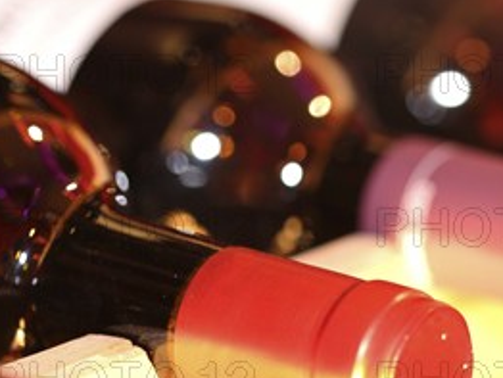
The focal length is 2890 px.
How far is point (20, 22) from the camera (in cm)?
59.0
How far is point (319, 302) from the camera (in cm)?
47.4
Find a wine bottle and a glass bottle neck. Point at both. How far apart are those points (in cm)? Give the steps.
Wine bottle: pixel (239, 119), depth ≈ 59.4 cm
Glass bottle neck: pixel (114, 277), depth ≈ 51.9 cm
Gap across the image ≈ 4.0 cm
Depth gap = 59.4 - 51.9 = 7.5 cm
Distance = √(gap across the image² + depth gap²) = √(4.0² + 7.5²) = 8.5 cm
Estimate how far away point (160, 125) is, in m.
0.597
